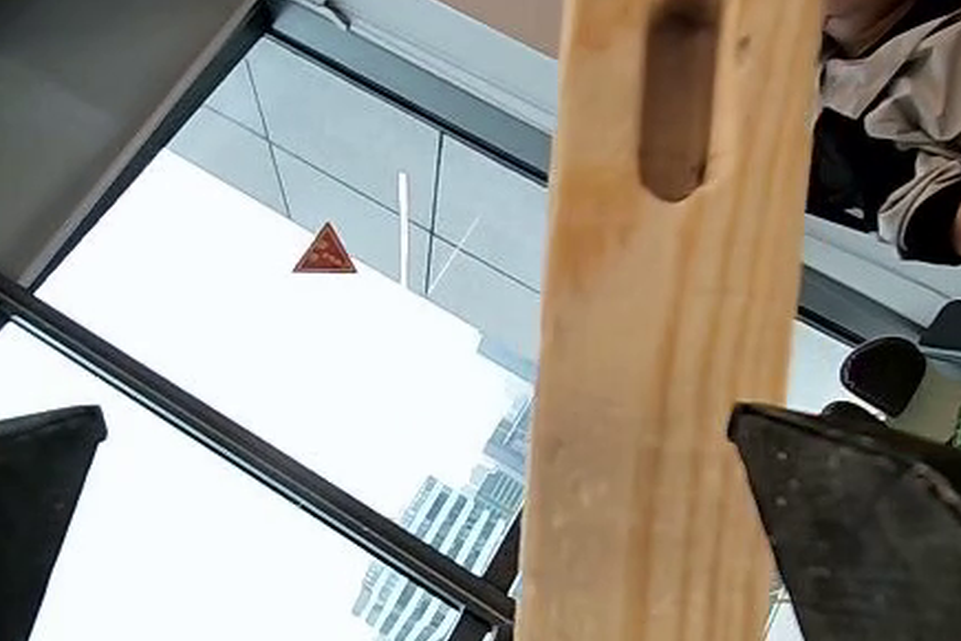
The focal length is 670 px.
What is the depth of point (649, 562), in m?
0.10
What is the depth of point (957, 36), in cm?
86.6
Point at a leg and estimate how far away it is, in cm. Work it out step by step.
Pixel: (684, 296)
Edges: (542, 315), (791, 334)
Apparent size = sqrt((791 - 542)^2 + (334 - 315)^2) = 250 px
True size ≈ 3.6 cm
Distance from the camera = focal length * true size / apparent size = 670 * 3.6 / 250 = 9.6 cm
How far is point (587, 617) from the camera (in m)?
0.10
